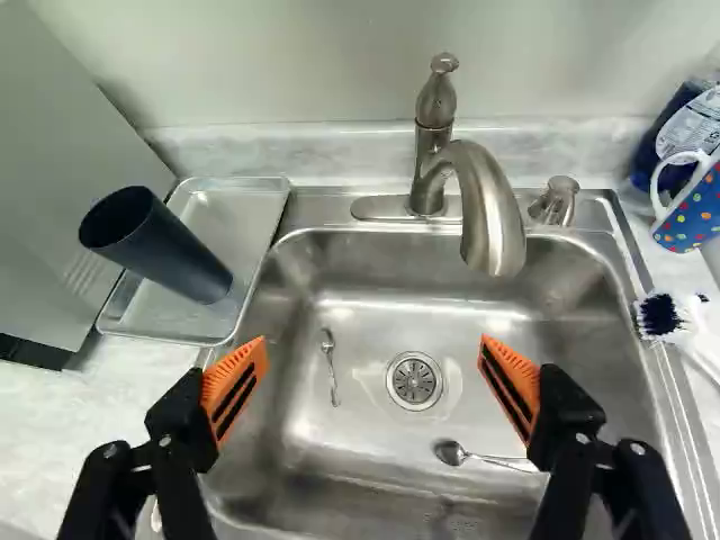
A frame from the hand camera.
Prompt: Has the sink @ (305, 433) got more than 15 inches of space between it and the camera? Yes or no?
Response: yes

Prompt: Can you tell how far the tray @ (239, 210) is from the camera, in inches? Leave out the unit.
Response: 20.2

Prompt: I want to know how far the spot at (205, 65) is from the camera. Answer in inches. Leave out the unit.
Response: 15.7

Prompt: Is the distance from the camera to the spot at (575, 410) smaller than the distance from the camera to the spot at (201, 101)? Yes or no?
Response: yes

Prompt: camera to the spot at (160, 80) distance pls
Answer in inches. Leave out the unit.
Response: 16.7

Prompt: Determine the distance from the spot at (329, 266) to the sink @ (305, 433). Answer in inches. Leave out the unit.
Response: 12.8

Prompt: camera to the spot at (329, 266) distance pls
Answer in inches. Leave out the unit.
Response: 21.7

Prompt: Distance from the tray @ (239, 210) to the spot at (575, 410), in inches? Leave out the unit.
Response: 21.9

